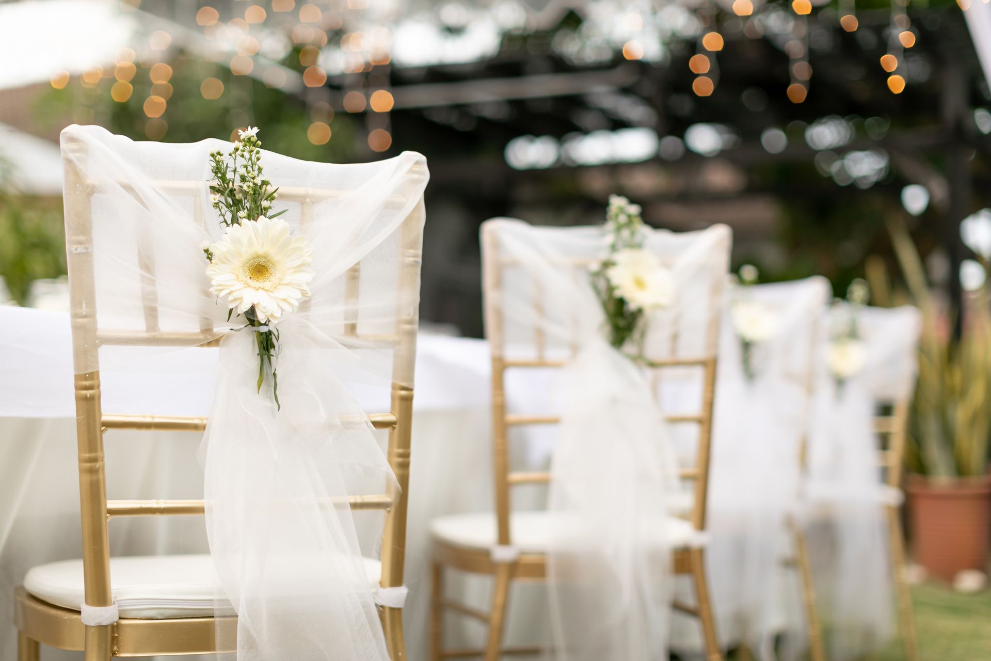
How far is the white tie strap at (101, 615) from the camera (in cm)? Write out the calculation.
Edge pixels: (80, 614), (118, 613)
Real span ≈ 4.9 cm
Span in the image = √((118 - 80)² + (614 - 613)²) = 38 px
Focal length ≈ 960 px
Depth = focal length · real span / span in the image = 960 · 4.9 / 38 = 123.8 cm
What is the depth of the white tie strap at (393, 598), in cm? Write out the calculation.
Edge pixels: (373, 597), (406, 597)
Real span ≈ 4.8 cm
Span in the image = 406 - 373 = 33 px
Depth = focal length · real span / span in the image = 960 · 4.8 / 33 = 139.6 cm
